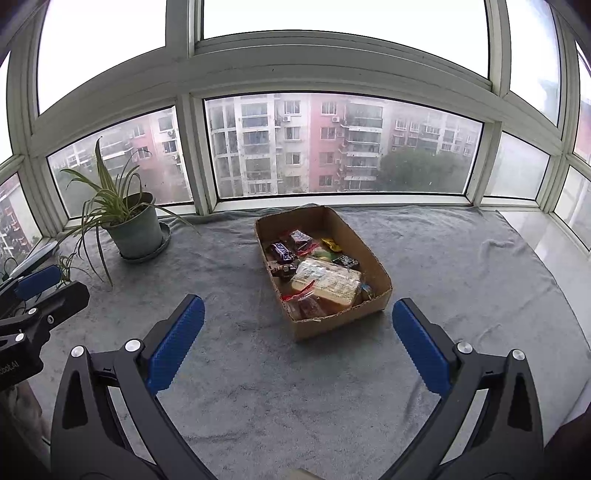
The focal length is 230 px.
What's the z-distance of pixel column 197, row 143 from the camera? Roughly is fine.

Roughly 18 in

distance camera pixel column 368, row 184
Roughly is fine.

Roughly 24 in

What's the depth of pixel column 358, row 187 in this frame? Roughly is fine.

Roughly 25 in

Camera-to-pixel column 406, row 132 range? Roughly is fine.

Roughly 21 in

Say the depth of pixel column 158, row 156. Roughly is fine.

Roughly 20 in

